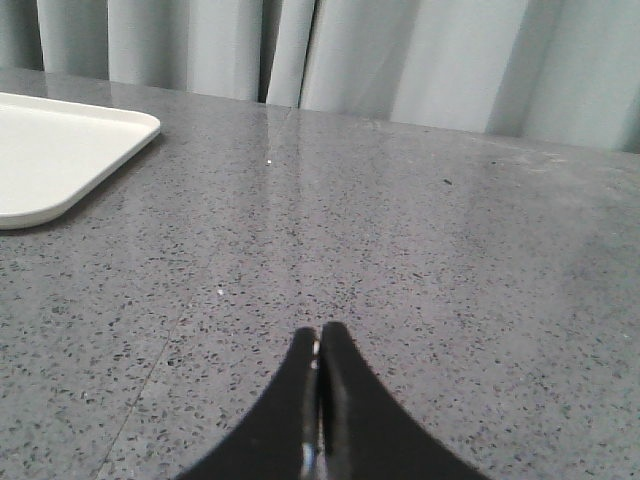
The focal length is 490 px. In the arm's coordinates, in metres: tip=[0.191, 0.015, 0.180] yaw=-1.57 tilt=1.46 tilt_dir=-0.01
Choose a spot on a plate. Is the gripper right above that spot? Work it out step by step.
Plate: pixel (60, 161)
Where the gripper would land: below the image
Error right in the image ≈ -0.196 m
Error up in the image ≈ 0.267 m
Image right, in the arm's axes = (cos(yaw), sin(yaw)) = (cos(-1.57), sin(-1.57)) = (0.001, -1.000)
Image up, in the arm's axes = (-sin(yaw), cos(yaw)) = (1.000, 0.001)
Move = error right × image right + error up × image up = -0.196 × (0.001, -1.000) + 0.267 × (1.000, 0.001) = (0.267, 0.196) m
Goal = tip + move = (0.191, 0.015) + (0.267, 0.196) = (0.458, 0.211) m
Distance to move = √(0.267² + 0.196²) = 0.331 m
Lined up (within 0.02 m)? 0.331 ≥ 0.02, so no
